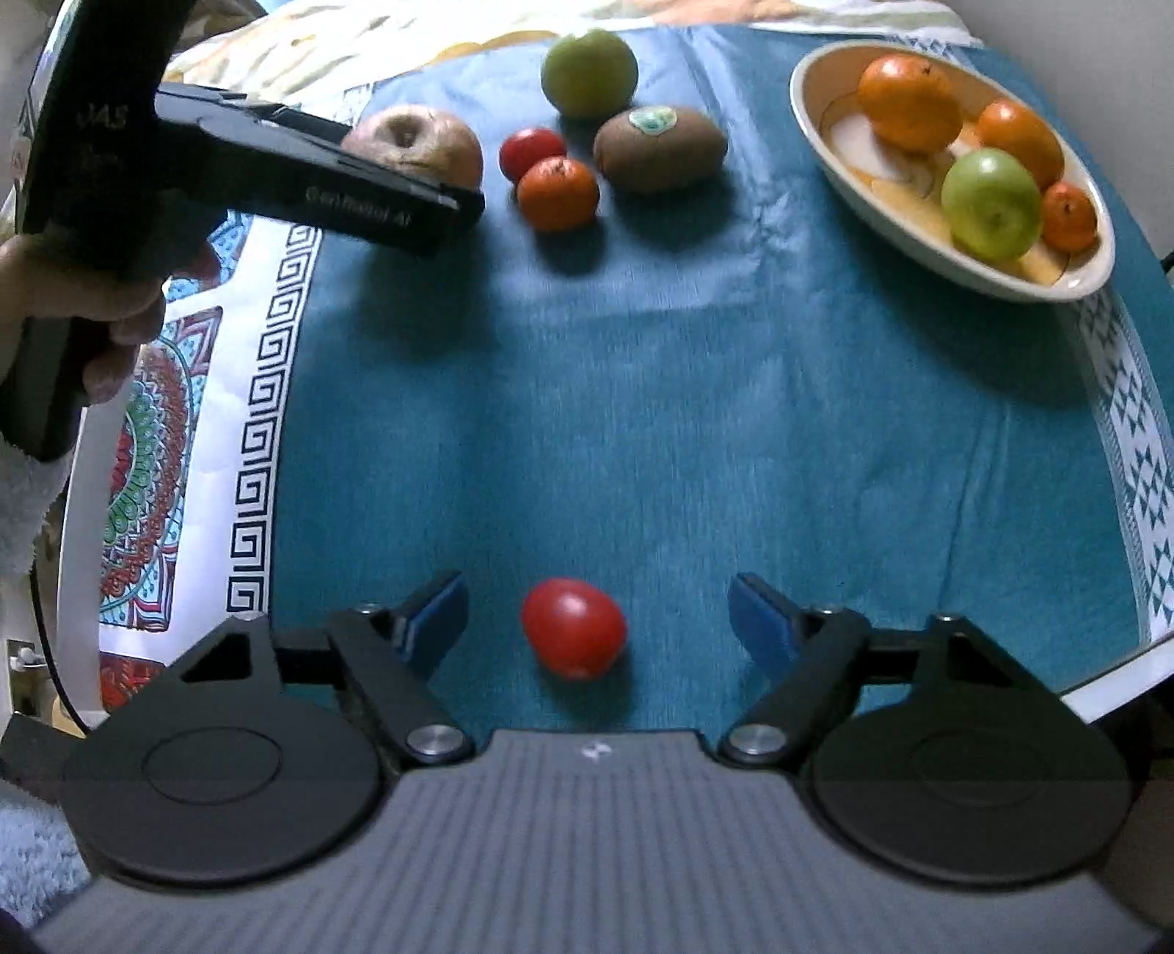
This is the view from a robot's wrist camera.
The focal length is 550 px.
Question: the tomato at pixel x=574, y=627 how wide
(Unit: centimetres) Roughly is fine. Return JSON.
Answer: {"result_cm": 4}

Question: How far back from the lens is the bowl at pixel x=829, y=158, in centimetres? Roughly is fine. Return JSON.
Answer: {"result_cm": 20}

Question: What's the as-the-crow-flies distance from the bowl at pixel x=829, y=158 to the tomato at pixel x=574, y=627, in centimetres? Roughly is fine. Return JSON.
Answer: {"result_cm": 22}

